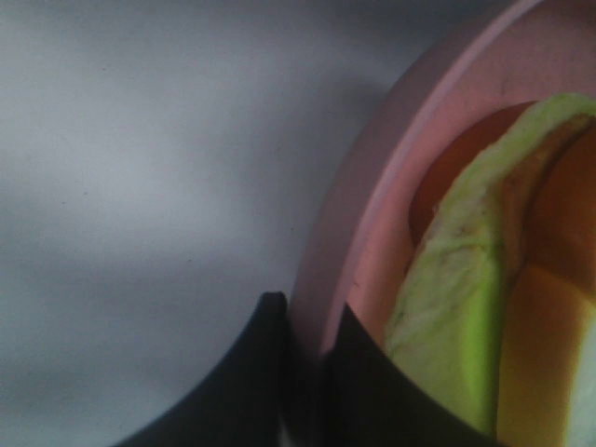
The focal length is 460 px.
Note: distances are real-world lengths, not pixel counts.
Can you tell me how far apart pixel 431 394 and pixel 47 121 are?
0.547 feet

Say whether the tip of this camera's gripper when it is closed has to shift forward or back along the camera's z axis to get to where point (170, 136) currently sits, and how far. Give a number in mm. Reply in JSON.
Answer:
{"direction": "forward", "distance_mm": 89}

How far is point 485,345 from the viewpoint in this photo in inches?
4.74

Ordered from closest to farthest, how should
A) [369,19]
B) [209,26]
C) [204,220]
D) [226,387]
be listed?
[226,387] → [209,26] → [204,220] → [369,19]

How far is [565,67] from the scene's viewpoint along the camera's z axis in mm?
134

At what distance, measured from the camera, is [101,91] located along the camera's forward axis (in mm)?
190

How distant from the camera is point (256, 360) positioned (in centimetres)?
8.3

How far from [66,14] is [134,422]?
0.631 feet

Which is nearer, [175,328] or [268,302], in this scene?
[268,302]

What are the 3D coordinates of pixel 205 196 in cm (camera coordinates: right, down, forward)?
(-4.5, -0.5, 22.6)

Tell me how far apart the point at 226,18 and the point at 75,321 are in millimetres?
151

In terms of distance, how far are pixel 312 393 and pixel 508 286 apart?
61 millimetres

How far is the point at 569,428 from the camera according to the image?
11.1 cm

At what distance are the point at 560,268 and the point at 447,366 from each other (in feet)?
0.120

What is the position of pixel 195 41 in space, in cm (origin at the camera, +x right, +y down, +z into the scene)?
(-4.5, -7.2, 20.5)

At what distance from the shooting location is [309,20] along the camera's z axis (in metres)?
0.231

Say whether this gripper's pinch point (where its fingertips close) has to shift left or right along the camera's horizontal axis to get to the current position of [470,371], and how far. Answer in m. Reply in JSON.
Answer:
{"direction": "right", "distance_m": 0.044}

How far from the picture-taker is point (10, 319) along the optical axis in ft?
0.637

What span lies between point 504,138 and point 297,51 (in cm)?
14.0

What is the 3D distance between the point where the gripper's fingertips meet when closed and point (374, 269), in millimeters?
25

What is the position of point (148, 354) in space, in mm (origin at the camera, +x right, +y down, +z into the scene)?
(-74, 74, 233)

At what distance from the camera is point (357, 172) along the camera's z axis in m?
0.092

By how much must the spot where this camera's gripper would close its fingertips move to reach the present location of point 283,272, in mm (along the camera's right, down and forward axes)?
(-8, 7, 144)

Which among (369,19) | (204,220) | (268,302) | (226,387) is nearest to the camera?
(226,387)

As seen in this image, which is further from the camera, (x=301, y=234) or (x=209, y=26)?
(x=301, y=234)

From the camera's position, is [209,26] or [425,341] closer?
[425,341]

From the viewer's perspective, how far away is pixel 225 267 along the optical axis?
0.243m
